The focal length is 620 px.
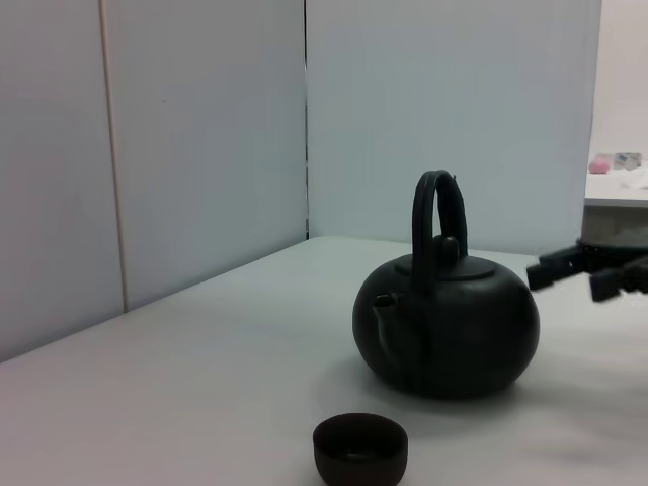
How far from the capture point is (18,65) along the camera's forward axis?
0.499m

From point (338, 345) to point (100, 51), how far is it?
1.134ft

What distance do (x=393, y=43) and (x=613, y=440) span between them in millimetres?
641

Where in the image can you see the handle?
(437, 217)

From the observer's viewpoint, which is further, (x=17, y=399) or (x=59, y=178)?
(x=59, y=178)

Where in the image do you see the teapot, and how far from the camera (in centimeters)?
(446, 323), 39.8 centimeters

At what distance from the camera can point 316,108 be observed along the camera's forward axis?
3.070ft

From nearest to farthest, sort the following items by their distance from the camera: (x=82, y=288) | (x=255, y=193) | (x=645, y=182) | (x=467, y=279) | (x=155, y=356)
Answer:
(x=467, y=279) → (x=155, y=356) → (x=82, y=288) → (x=255, y=193) → (x=645, y=182)

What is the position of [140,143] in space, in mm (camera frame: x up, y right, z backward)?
(104, -179, -628)

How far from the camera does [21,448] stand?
382 millimetres

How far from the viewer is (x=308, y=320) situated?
23.49 inches

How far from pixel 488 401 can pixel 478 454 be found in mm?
68

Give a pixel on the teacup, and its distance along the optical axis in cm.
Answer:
(359,448), 36.1 cm

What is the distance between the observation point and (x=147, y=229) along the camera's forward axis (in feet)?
2.128

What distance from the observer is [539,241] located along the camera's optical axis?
0.849 metres

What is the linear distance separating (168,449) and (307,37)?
69.7cm

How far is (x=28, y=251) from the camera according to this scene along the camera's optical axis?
52.6 cm

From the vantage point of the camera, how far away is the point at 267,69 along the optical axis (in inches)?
32.62

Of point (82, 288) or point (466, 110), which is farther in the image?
point (466, 110)

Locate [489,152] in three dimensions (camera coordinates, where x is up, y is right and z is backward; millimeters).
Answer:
(128, 236, -848)
